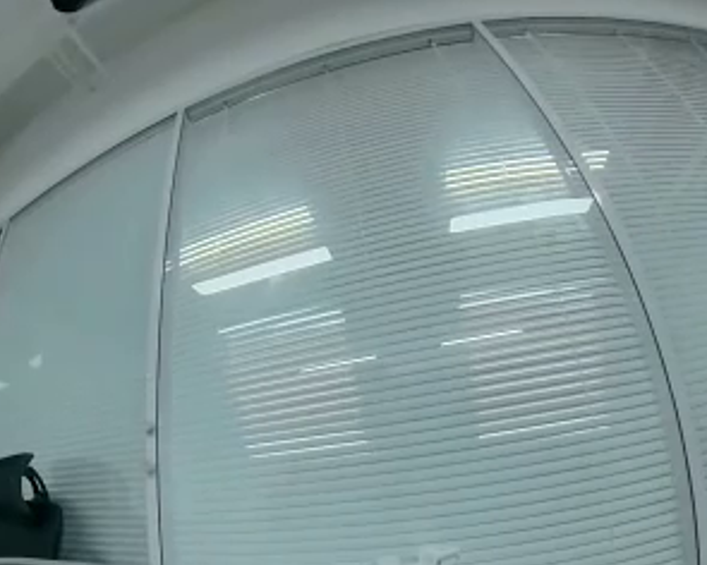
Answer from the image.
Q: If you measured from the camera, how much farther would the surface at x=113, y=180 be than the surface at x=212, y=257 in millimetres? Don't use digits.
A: Three hundred twenty-four millimetres.
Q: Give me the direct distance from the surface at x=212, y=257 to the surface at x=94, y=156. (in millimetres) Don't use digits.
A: One thousand twenty-four millimetres.
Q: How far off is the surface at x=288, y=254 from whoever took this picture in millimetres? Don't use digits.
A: Nine hundred two millimetres.
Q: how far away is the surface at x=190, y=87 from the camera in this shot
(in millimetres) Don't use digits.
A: One thousand four hundred seventy-eight millimetres.
